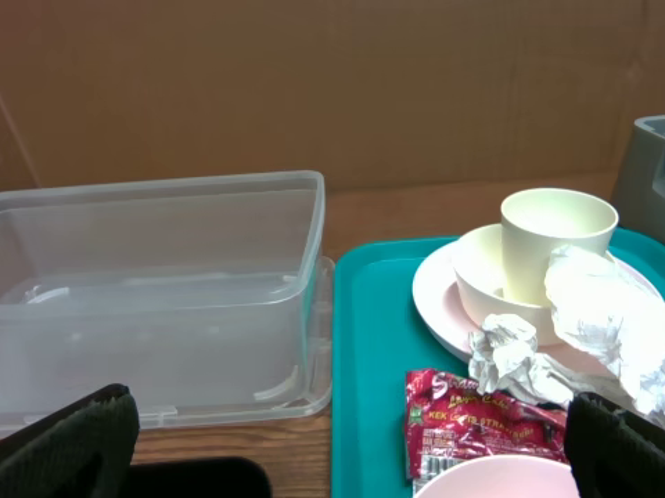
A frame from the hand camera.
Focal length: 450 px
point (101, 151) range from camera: 23.7 inches
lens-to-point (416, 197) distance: 22.7 inches
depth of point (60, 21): 20.8 inches
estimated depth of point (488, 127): 22.3 inches
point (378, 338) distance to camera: 13.8 inches
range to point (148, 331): 10.6 inches
